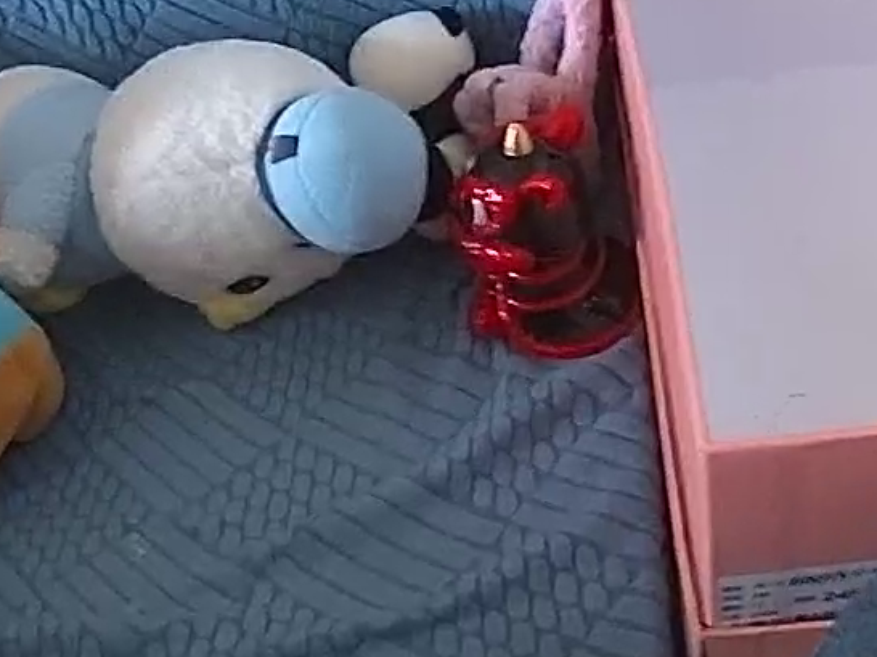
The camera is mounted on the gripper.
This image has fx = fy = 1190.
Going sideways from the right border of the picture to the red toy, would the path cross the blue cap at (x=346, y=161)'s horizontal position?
no
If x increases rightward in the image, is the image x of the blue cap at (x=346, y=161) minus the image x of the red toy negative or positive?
negative
